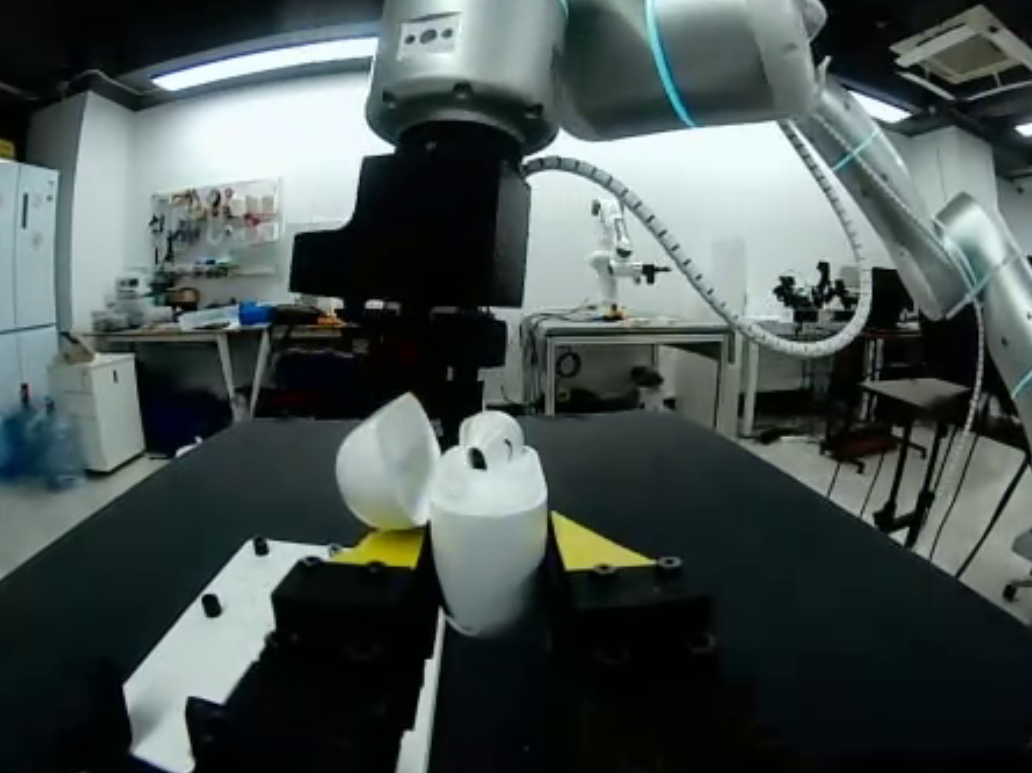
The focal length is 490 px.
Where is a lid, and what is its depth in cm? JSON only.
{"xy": [390, 458], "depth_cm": 10.9}
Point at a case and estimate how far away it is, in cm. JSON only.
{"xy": [488, 537], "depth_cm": 9.7}
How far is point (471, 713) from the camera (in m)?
0.183
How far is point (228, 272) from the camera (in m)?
3.043
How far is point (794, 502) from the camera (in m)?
0.379
